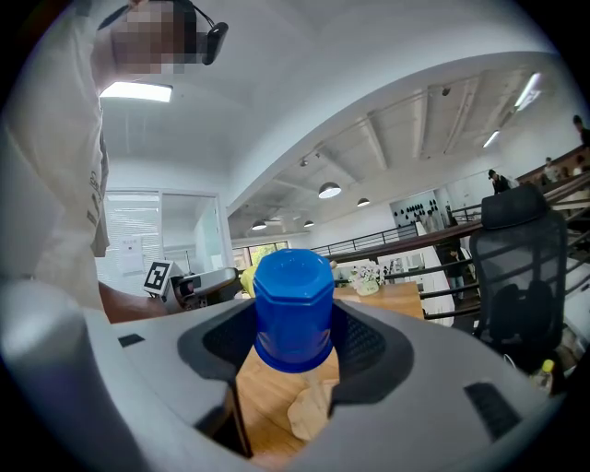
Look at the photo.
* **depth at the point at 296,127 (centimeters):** 126.2
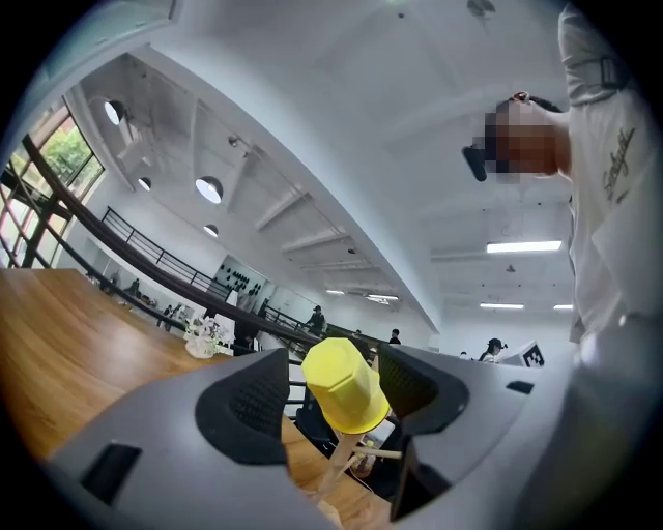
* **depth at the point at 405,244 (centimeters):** 245.7
